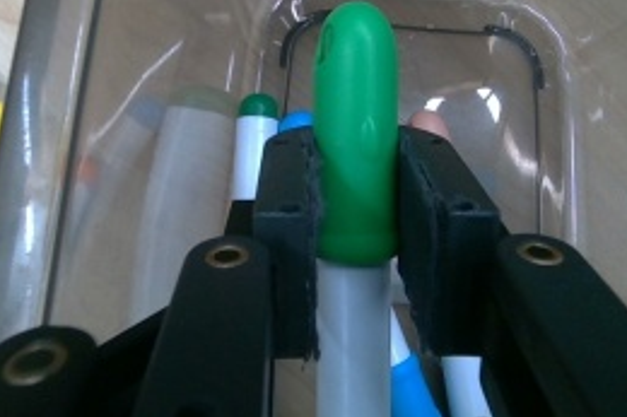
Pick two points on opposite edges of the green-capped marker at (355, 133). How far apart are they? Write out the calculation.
Real size ≈ 1.6 cm
Opposite edges: (314, 133), (396, 133)
Apparent size = 396 - 314 = 82 px
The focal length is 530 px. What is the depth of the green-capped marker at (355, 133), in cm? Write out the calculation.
Depth = focal length · real size / apparent size = 530 · 1.6 / 82 = 10.3 cm
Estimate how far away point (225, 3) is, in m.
0.208
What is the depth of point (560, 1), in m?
0.216
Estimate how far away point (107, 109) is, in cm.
19.8
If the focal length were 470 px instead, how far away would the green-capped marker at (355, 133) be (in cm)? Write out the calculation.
Depth = focal length · real size / apparent size = 470 · 1.6 / 82 = 9.2 cm
